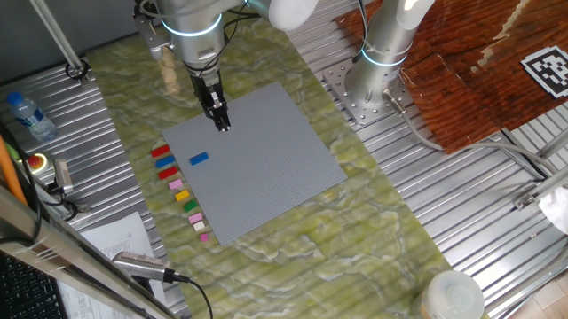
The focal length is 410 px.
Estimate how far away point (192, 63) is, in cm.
74.0
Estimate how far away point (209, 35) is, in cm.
69.5
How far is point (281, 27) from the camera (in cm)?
64.5
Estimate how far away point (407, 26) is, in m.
0.96
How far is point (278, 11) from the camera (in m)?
0.62
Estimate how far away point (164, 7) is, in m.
0.64
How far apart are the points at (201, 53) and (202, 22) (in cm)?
6.9
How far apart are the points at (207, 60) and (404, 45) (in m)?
0.54
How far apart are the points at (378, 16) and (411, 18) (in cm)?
8.3
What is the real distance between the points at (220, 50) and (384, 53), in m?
0.48
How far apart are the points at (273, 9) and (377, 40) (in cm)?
48.2
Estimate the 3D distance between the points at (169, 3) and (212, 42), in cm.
10.8
